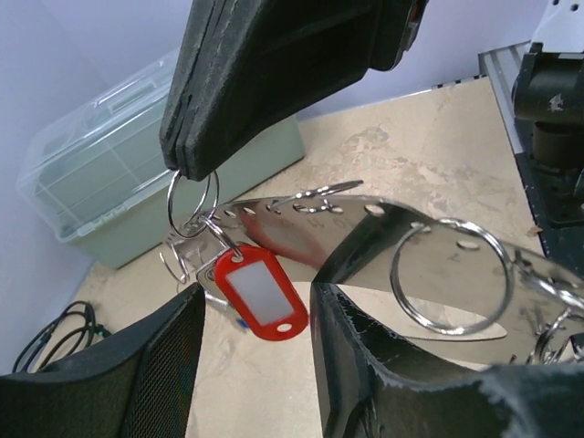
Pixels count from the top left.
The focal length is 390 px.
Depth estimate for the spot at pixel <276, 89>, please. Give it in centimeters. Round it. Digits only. 12
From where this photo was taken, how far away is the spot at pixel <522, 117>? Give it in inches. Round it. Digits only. 16
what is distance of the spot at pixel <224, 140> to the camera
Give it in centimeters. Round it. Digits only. 10
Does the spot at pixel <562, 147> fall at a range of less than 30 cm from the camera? nope
